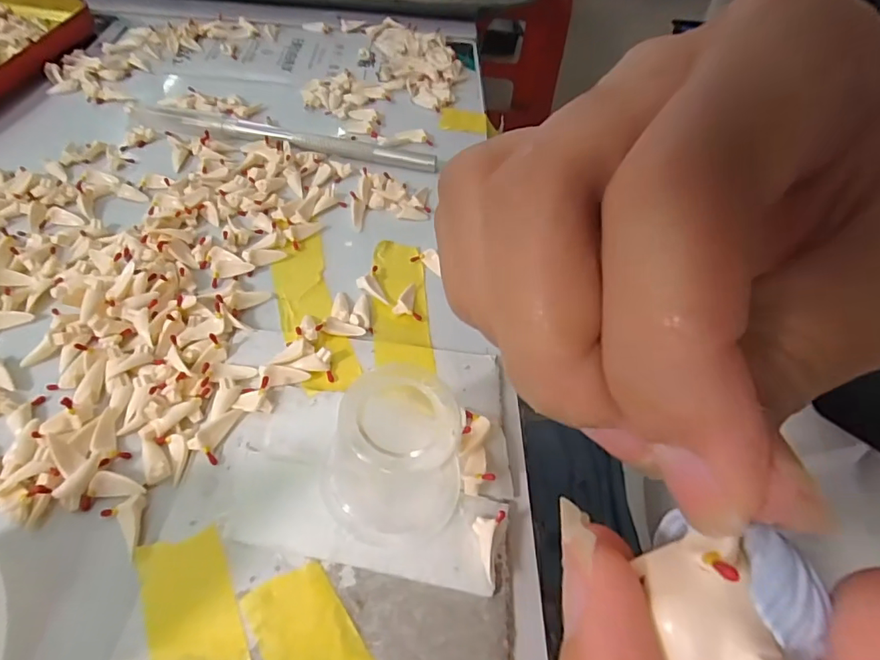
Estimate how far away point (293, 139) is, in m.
0.235
